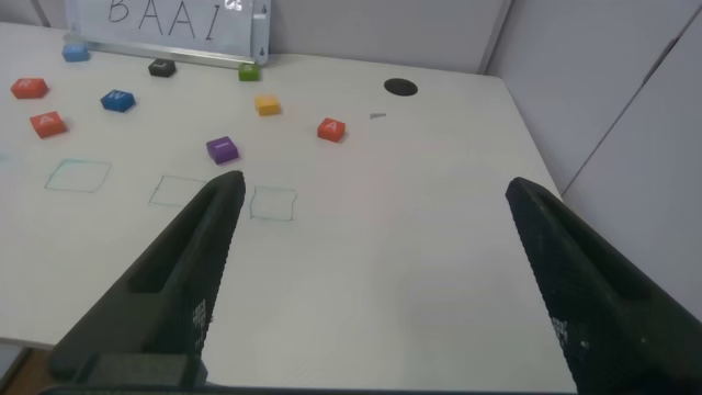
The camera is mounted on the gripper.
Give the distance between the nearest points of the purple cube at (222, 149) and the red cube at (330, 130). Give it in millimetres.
111 mm
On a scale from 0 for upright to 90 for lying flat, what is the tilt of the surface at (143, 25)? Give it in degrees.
28 deg
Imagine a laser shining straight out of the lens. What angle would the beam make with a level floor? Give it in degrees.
46 deg
